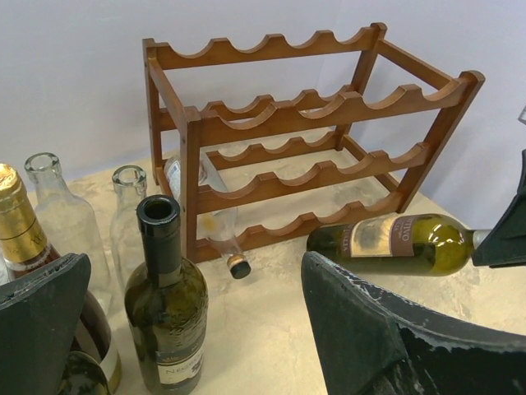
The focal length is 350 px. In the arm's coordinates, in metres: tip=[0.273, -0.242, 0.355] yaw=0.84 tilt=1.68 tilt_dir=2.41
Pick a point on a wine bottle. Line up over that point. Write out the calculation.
Wine bottle: pixel (167, 287)
Going straight down, the gripper lands: below the picture
Offset right in the picture ≈ -0.023 m
Offset up in the picture ≈ 0.072 m
Picture right, in the arm's axes = (cos(yaw), sin(yaw)) = (cos(0.84), sin(0.84)) = (0.667, 0.745)
Picture up, in the arm's axes = (-sin(yaw), cos(yaw)) = (-0.745, 0.667)
Move = offset right * picture right + offset up * picture up = -0.023 * (0.667, 0.745) + 0.072 * (-0.745, 0.667) = (-0.069, 0.031) m
Goal = tip + move = (0.273, -0.242) + (-0.069, 0.031) = (0.204, -0.211) m
Length of the move = sqrt((-0.069)^2 + 0.031^2) = 0.076 m
Lined up already (within 0.02 m)? 0.076 >= 0.02, so no
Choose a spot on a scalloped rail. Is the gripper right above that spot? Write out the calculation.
Scalloped rail: pixel (266, 187)
Going straight down, the gripper lands: below the picture
Offset right in the picture ≈ 0.094 m
Offset up in the picture ≈ 0.289 m
Picture right, in the arm's axes = (cos(yaw), sin(yaw)) = (cos(0.84), sin(0.84)) = (0.667, 0.745)
Picture up, in the arm's axes = (-sin(yaw), cos(yaw)) = (-0.745, 0.667)
Move = offset right * picture right + offset up * picture up = 0.094 * (0.667, 0.745) + 0.289 * (-0.745, 0.667) = (-0.153, 0.263) m
Goal = tip + move = (0.273, -0.242) + (-0.153, 0.263) = (0.120, 0.021) m
Length of the move = sqrt((-0.153)^2 + 0.263^2) = 0.304 m
Lined up (within 0.02 m)? 0.304 >= 0.02, so no
